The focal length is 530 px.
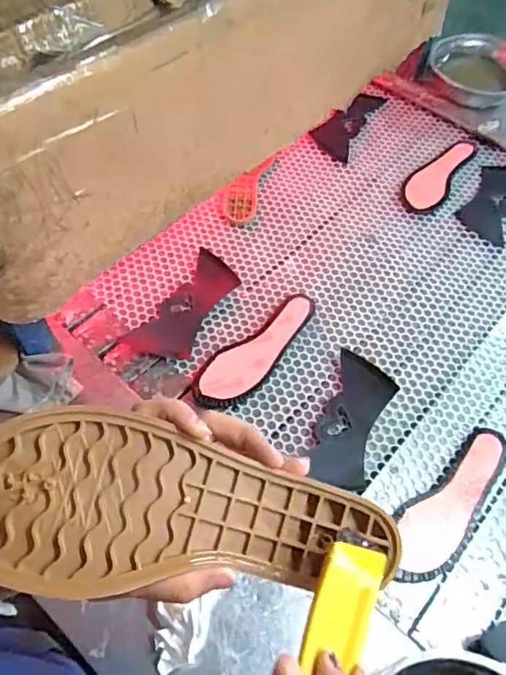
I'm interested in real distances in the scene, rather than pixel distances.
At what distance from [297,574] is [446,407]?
503mm

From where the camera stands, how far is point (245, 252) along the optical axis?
0.889 m

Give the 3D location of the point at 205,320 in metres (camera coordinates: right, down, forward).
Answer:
(-0.073, -0.026, 0.803)

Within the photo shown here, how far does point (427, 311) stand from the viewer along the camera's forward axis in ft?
2.709

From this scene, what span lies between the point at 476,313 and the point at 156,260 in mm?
512

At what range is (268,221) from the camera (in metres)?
0.928

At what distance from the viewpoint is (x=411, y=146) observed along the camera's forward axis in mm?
1041

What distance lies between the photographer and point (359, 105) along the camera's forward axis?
43.94 inches

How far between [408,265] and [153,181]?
0.454 m

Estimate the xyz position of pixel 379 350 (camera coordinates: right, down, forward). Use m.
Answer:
(0.187, 0.019, 0.785)

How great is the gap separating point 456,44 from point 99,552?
3.981ft

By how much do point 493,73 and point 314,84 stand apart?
0.535 metres

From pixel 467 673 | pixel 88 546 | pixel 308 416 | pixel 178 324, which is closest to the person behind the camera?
pixel 88 546

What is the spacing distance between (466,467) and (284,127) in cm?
52.8

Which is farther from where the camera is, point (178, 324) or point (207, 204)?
point (207, 204)

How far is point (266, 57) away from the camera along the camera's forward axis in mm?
659

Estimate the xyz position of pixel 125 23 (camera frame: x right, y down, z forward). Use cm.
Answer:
(-12.0, -29.6, 49.9)

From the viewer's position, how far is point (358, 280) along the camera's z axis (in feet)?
2.845

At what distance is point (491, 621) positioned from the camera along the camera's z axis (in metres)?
0.594

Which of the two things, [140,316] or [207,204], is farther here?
[207,204]

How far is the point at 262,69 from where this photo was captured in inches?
26.15

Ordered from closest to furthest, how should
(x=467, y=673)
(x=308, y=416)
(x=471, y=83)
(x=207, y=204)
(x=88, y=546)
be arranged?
(x=88, y=546) < (x=467, y=673) < (x=308, y=416) < (x=207, y=204) < (x=471, y=83)

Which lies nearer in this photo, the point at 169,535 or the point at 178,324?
the point at 169,535
